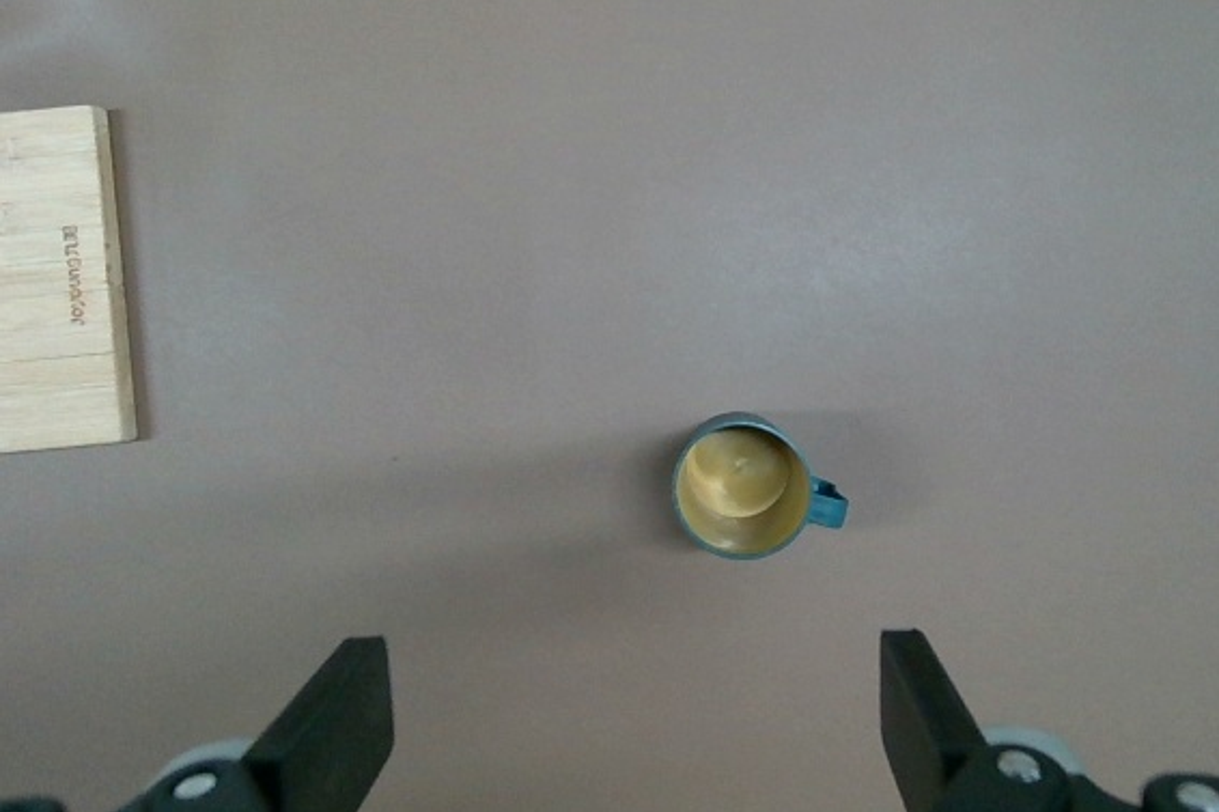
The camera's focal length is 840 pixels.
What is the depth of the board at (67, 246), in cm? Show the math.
Actual size ≈ 23.7 cm
Endpoints: (67, 108), (67, 446)
Apparent size = 446 - 108 = 338 px
Distance from the camera = focal length × actual size / apparent size = 840 × 23.7 / 338 = 58.9 cm
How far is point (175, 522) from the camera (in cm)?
59.1
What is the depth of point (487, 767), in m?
0.582
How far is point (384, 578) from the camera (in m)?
0.586
